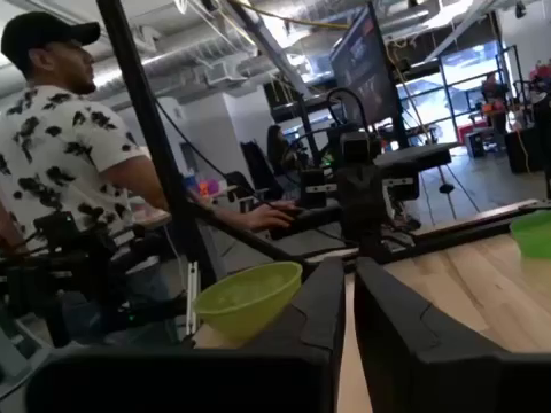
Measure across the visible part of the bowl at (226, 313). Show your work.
Actual size ≈ 15.7 cm
Edge pixels: (209, 324), (301, 270)
Size in the image = √((301 - 209)² + (324 - 270)²) = 107 px
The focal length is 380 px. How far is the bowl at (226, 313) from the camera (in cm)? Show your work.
Depth = focal length × actual size / size in the image = 380 × 15.7 / 107 = 55.8 cm
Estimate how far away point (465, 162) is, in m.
5.24
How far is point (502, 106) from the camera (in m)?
4.95
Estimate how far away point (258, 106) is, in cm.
522.2
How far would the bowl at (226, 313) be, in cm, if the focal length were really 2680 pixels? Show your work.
Depth = focal length × actual size / size in the image = 2680 × 15.7 / 107 = 393.2 cm
